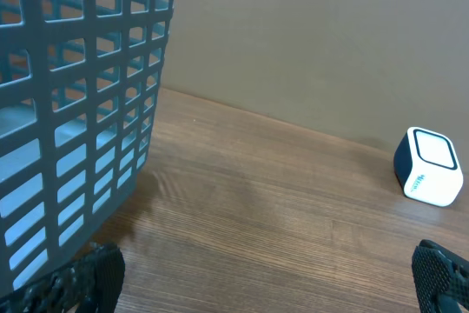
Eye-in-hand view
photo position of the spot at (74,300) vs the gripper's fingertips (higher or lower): lower
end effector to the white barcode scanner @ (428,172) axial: 32.8 centimeters
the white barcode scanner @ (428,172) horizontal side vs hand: right
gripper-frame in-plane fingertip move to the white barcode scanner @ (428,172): right by 25.6 centimeters and down by 15.1 centimeters
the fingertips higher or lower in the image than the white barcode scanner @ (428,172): lower
